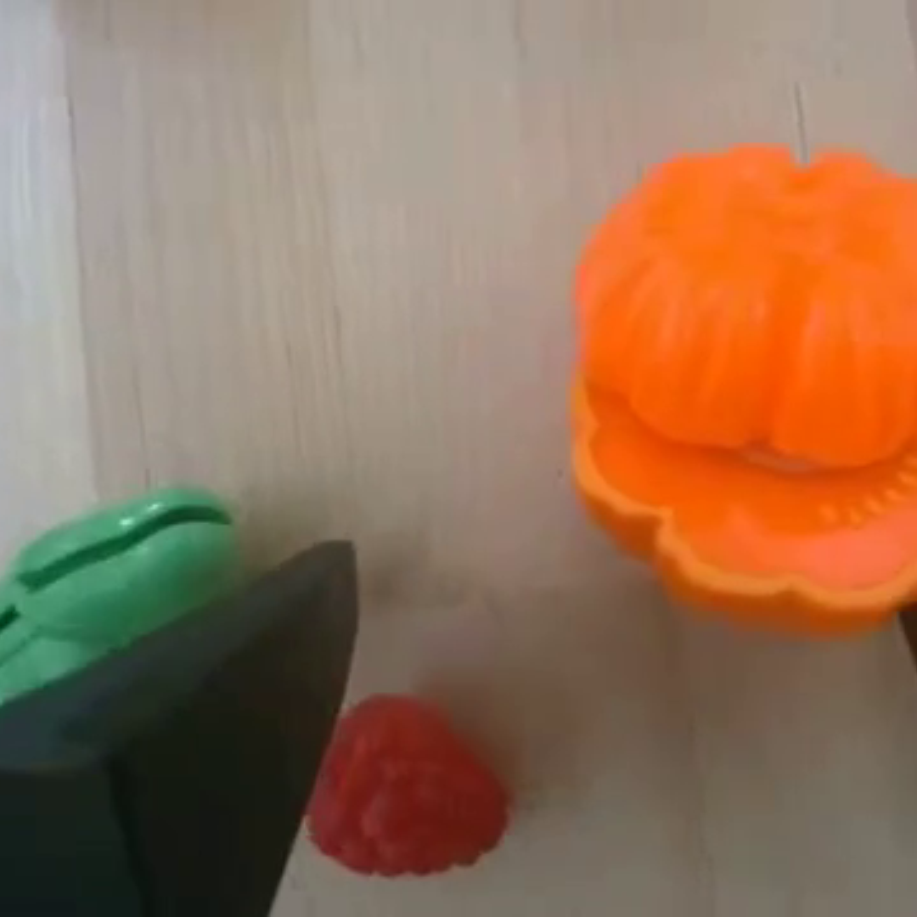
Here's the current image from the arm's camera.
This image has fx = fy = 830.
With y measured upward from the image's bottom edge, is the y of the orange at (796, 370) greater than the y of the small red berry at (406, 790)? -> yes
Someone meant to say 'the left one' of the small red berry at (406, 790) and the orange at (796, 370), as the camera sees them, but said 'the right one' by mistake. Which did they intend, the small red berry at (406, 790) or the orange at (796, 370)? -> the small red berry
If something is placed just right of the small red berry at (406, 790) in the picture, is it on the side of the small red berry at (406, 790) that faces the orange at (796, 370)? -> yes
